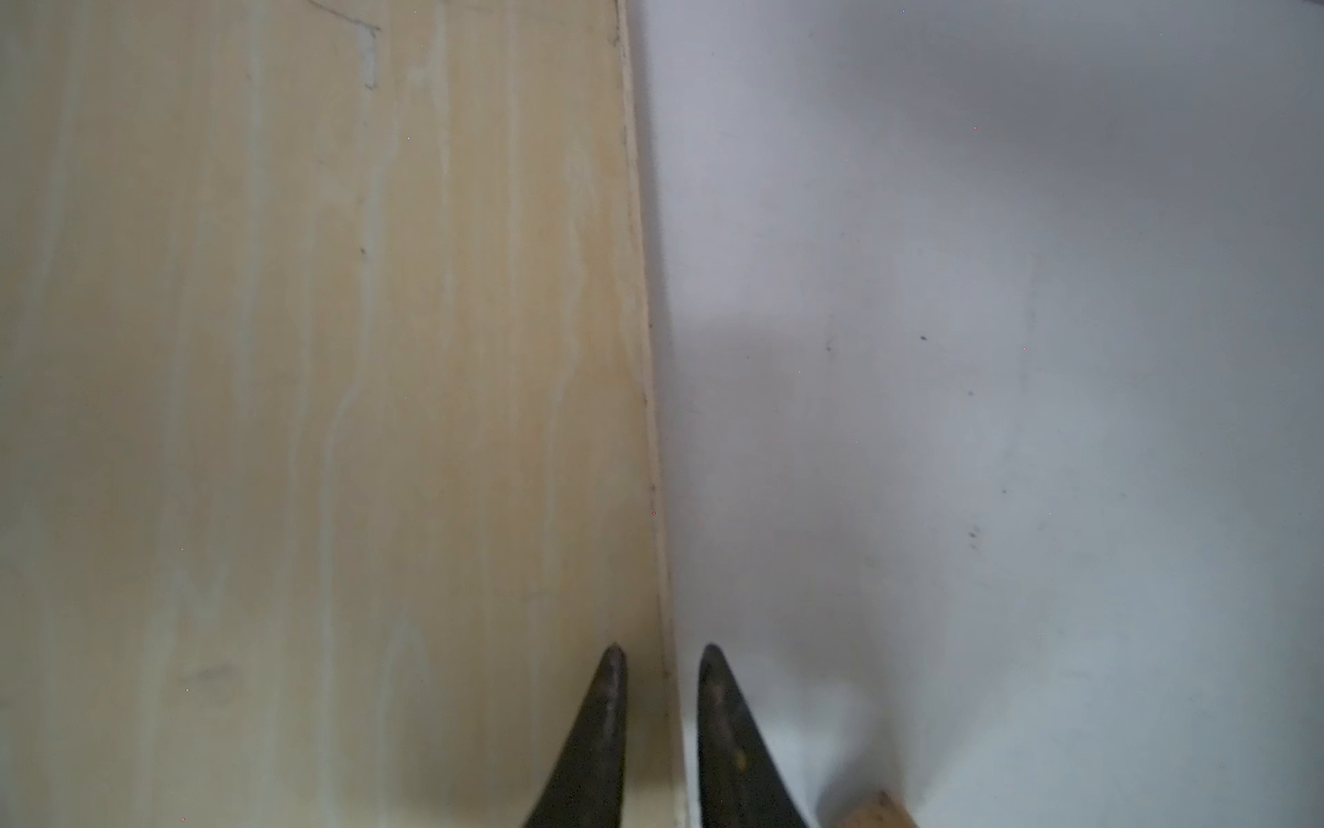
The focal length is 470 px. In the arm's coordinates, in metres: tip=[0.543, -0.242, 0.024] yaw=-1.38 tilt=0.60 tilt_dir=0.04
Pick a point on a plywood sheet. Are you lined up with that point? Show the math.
Plywood sheet: pixel (322, 360)
Spot straight below the gripper: (657, 661)
Offset right in the picture ≈ -0.071 m
Offset up in the picture ≈ 0.060 m
Picture right, in the arm's axes = (cos(yaw), sin(yaw)) = (cos(-1.38), sin(-1.38)) = (0.190, -0.982)
Picture up, in the arm's axes = (-sin(yaw), cos(yaw)) = (0.982, 0.190)
Move = offset right × picture right + offset up × picture up = -0.071 × (0.190, -0.982) + 0.060 × (0.982, 0.190) = (0.045, 0.081) m
Target = tip + move = (0.543, -0.242) + (0.045, 0.081) = (0.588, -0.161) m
Distance to move = √(0.045² + 0.081²) = 0.093 m
Lined up (within 0.02 m)? 0.093 ≥ 0.02, so no
